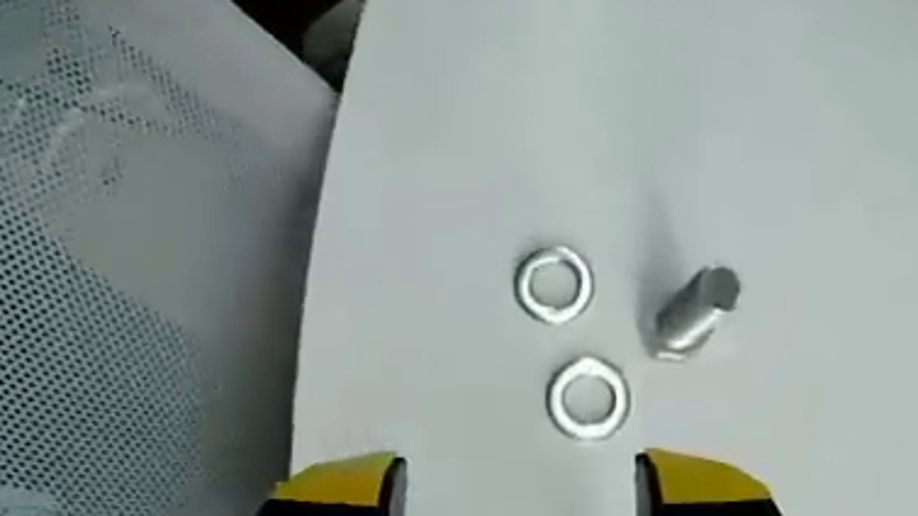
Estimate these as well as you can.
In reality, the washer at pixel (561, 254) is 35 millimeters wide.
